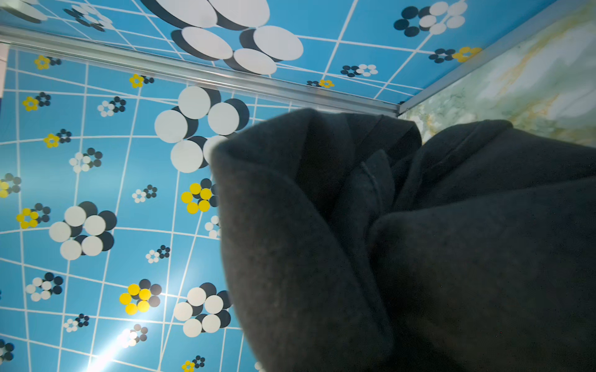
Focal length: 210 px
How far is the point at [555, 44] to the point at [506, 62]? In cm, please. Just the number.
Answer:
4.9
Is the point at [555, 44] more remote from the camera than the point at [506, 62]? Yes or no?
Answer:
No.
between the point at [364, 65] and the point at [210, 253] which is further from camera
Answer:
point at [210, 253]
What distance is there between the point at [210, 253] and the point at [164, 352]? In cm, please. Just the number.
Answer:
26.9
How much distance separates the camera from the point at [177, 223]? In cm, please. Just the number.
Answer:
53.3
